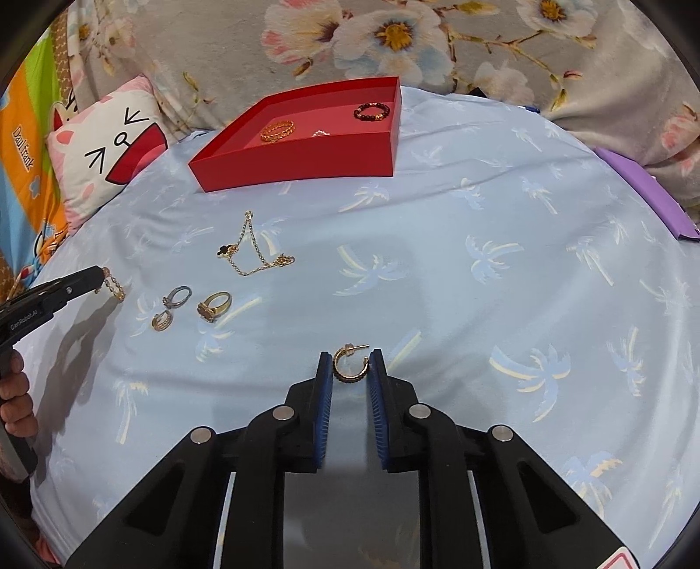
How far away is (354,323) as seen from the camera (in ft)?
0.473

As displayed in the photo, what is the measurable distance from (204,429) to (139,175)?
2.209 ft

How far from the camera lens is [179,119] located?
1.697ft

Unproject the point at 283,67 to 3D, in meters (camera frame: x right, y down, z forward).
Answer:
(-0.143, -0.470, 0.402)

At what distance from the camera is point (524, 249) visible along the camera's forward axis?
0.539ft

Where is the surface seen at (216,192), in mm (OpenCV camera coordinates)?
(-165, -124, 285)

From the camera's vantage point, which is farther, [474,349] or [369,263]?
[369,263]

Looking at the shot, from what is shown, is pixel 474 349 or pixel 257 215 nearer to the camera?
pixel 474 349

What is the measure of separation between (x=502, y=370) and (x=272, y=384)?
0.114m

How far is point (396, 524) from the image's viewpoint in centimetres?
7.8

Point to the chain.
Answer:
[114,287]

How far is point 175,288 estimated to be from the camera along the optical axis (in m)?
0.184

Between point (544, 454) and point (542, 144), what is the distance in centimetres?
40.6

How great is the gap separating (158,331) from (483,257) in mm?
232

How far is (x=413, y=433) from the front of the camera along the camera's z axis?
0.238 ft

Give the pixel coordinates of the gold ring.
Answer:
(215,305)

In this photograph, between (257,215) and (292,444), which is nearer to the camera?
(292,444)

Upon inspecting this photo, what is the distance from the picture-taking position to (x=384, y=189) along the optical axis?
23.1cm

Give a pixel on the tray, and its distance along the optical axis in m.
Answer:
[306, 162], 0.244 m

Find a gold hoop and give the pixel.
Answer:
(350, 366)

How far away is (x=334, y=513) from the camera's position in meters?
0.084
